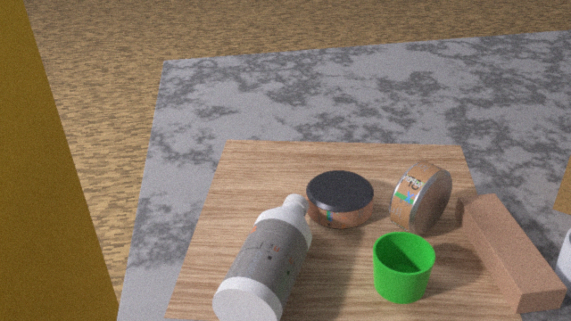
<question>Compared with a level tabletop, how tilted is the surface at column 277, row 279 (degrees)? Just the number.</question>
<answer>46</answer>
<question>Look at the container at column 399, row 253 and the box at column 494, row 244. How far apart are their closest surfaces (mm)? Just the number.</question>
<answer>72</answer>
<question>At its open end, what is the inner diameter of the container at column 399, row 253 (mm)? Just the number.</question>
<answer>58</answer>
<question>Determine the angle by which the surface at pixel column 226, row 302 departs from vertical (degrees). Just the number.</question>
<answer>0</answer>
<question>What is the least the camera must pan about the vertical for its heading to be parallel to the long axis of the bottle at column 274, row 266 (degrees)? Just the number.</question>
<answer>19</answer>
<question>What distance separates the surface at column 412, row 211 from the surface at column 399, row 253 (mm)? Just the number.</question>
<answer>49</answer>
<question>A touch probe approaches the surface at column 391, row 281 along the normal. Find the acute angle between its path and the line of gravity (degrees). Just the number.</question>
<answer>85</answer>
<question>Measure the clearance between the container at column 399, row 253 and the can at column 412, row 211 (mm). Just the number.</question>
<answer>27</answer>
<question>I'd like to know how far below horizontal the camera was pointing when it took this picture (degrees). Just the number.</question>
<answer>34</answer>
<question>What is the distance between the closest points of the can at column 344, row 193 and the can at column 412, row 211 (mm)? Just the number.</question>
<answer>29</answer>
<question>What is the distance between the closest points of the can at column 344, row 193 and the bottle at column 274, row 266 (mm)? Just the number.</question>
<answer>9</answer>
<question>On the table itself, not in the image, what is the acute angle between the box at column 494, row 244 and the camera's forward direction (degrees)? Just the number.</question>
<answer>6</answer>
